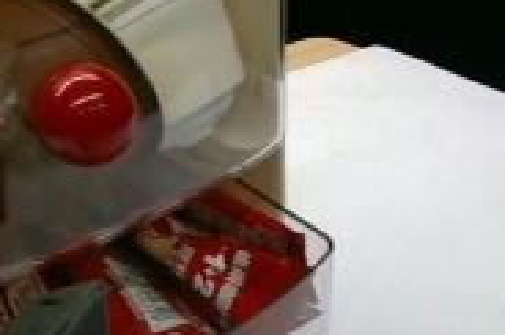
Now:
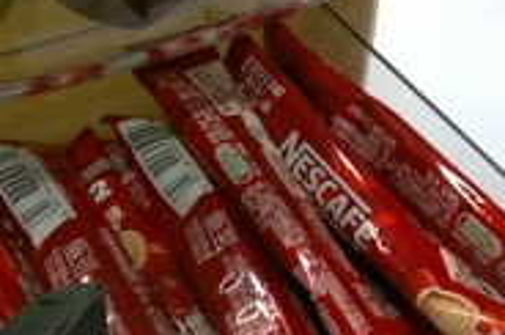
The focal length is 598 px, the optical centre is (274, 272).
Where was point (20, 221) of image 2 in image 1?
out of view
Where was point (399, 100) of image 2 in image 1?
[331, 227]
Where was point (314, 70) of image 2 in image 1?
[234, 230]
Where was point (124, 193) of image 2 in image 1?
out of view
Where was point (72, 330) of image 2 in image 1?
on the gripper
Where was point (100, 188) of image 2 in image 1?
out of view
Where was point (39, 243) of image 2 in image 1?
out of view
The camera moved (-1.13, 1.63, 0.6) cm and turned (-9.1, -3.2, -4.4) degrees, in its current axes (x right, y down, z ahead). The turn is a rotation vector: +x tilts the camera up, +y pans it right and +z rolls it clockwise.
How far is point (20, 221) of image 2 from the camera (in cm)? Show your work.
Same point in image 1: out of view, so can't triangulate
Estimated depth ≈ 14.4 cm
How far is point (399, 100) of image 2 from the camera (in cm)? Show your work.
Same point in image 1: (331, 227)
Lens distortion: small
With the camera's turn undone = (331, 227) rotated by (9.1, 3.2, 4.4) degrees = (374, 135)
Shift in y = 135 − 100 = 35 px
Pixels from centre = 135 − 272 = -137 px
Depth = (focal length × move down − pixels from centre × move ahead) / shift = (598 × 1.63 − (-137) × 0.6) / 35 = (974.74 − (-82.2)) / 35 = 1056.94 / 35 = 30.2 cm
